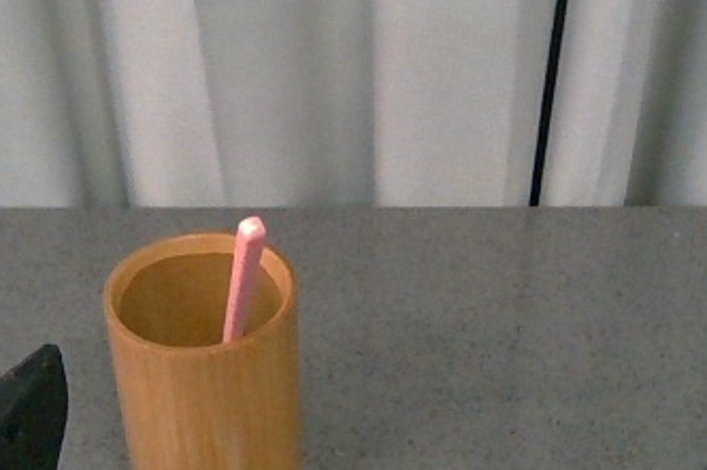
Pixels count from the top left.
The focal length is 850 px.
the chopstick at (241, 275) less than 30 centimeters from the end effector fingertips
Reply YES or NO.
YES
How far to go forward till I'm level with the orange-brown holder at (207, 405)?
Around 6.9 inches
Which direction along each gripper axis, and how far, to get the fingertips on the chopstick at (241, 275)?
Left by 1.5 inches, down by 4.0 inches, forward by 6.2 inches
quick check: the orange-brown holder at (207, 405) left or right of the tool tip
Left
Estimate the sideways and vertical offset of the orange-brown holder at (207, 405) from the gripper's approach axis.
Left by 2.3 inches, down by 7.1 inches
